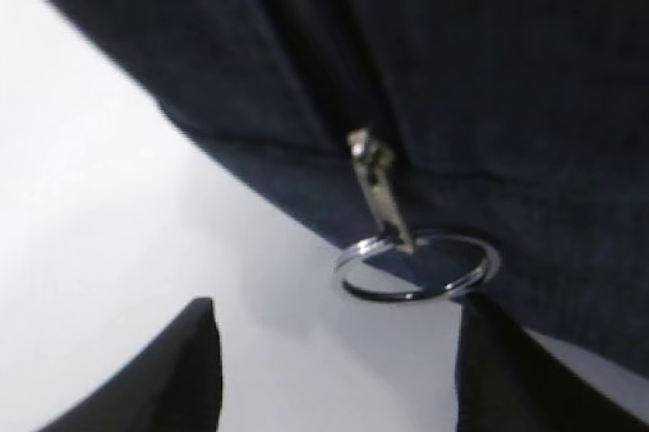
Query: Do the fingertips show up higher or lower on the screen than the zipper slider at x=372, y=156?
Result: In the photo, the fingertips appear lower than the zipper slider at x=372, y=156.
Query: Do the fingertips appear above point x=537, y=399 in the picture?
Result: Yes.
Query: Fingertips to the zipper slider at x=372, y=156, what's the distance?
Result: Straight-line range from the fingertips to the zipper slider at x=372, y=156: 5.1 cm.
